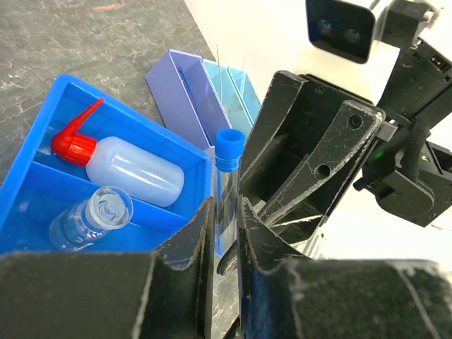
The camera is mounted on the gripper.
<question>With pixel x growing to the right, is the x of the blue cap @ (229, 140) minus the x of the white squeeze bottle @ (115, 162) positive or negative? Return JSON.</question>
<answer>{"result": "positive"}</answer>
<question>If the photo were rotated 90 degrees clockwise, would the blue cap @ (229, 140) appear above or below the white squeeze bottle @ (115, 162)? Return JSON.</question>
<answer>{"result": "below"}</answer>
